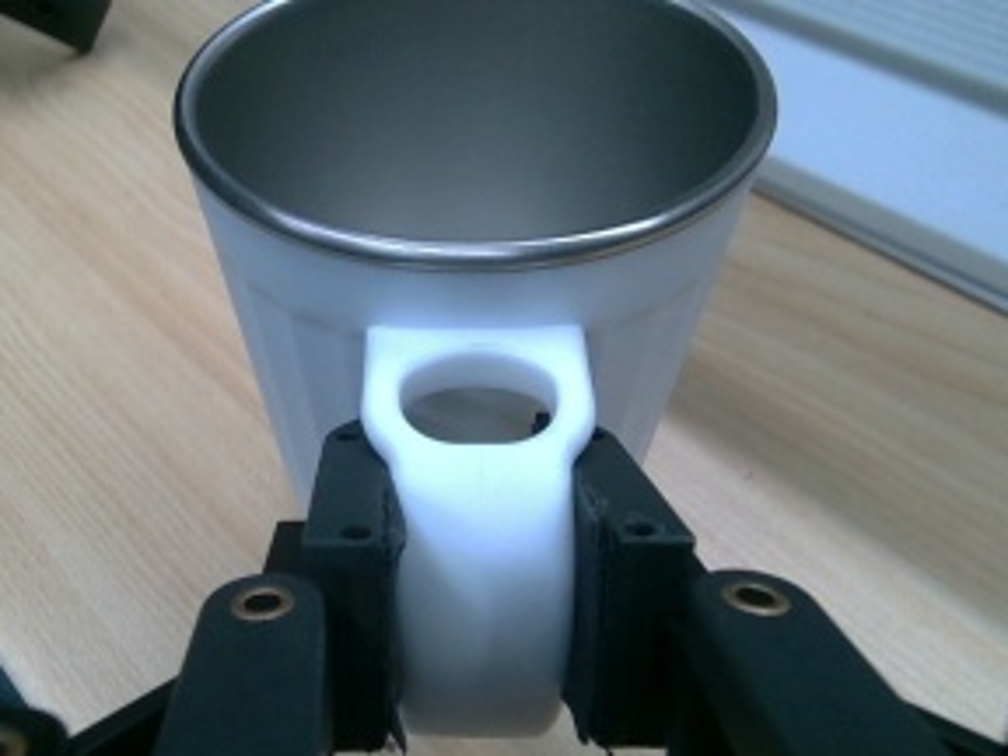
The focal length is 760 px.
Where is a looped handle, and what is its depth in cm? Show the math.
Pixel: (481, 491)
Edges: (477, 330), (477, 733)
Size in pixels = 733 − 330 = 403 px
Actual size ≈ 4.7 cm
Depth = focal length × actual size / size in pixels = 760 × 4.7 / 403 = 8.9 cm
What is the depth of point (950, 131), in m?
0.246
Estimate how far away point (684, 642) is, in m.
0.071
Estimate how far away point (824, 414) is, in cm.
20.3
